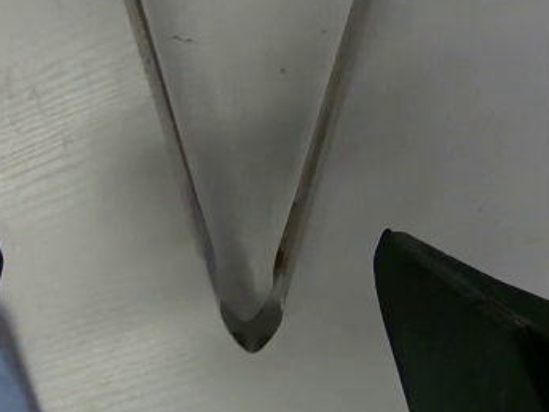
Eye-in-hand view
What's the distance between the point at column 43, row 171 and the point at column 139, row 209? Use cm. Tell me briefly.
roughly 3.6 cm
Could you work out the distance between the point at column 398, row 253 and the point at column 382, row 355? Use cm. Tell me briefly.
Around 10.4 cm.
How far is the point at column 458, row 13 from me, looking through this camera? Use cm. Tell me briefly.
Roughly 21.4 cm from the viewpoint.
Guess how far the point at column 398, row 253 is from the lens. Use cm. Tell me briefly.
Somewhere near 13.9 cm.
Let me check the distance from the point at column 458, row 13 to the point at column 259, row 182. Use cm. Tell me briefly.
Somewhere around 8.7 cm.
